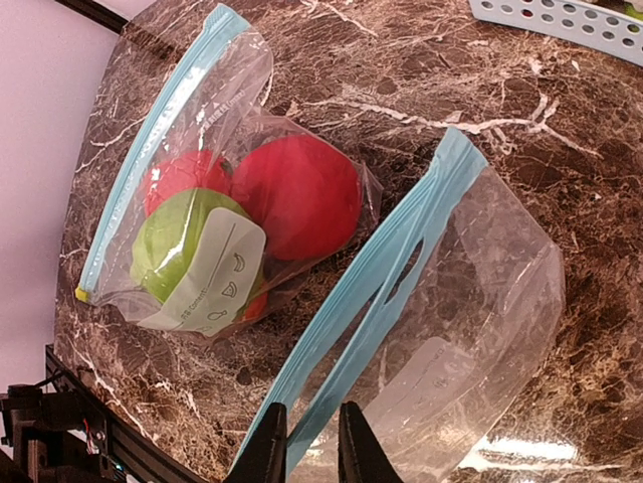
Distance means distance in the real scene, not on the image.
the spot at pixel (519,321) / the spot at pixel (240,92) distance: 19.1 cm
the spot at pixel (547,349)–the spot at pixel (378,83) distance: 22.1 cm
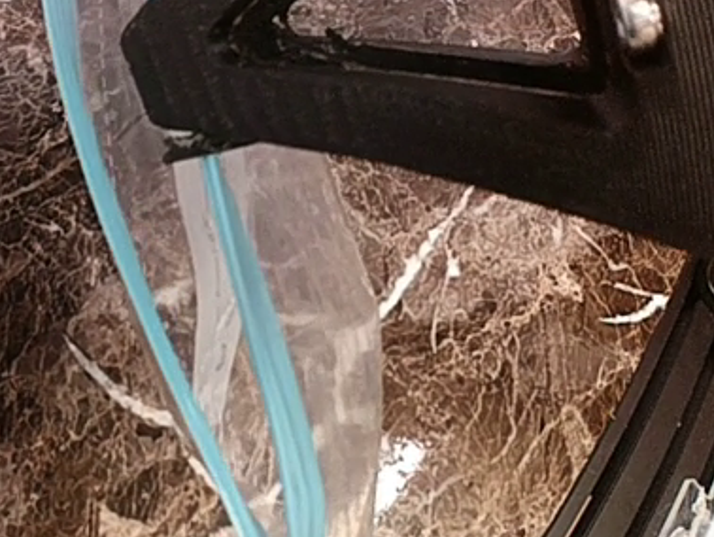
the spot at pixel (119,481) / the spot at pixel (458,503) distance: 12.2 cm
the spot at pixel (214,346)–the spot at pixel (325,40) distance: 14.7 cm
